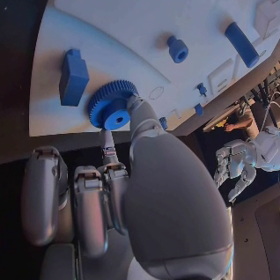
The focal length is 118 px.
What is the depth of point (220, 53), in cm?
12.3
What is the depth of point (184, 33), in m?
0.077
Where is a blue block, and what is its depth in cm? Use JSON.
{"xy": [73, 75], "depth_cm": 5.5}
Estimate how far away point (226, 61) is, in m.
0.146
